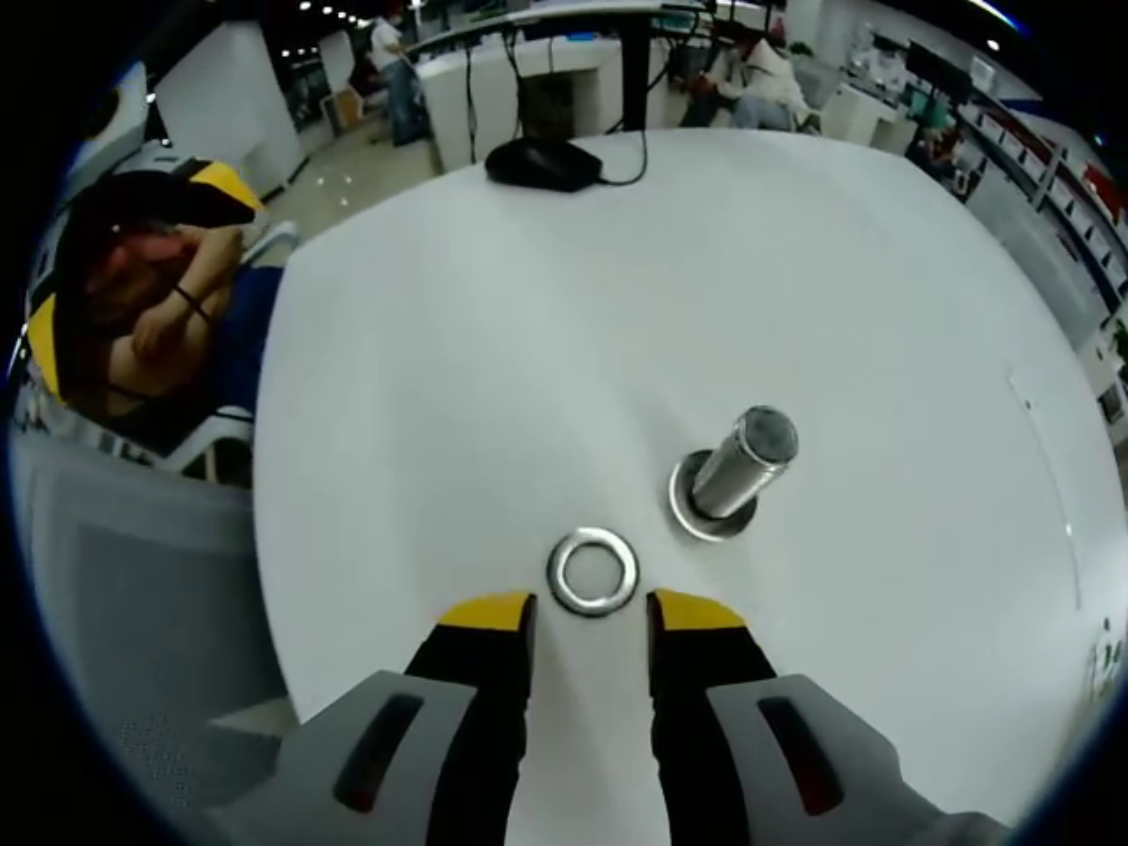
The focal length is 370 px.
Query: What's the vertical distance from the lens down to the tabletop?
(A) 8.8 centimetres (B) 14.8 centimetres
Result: B
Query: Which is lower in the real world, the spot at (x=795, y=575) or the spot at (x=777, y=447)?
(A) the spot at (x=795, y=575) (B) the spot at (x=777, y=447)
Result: A
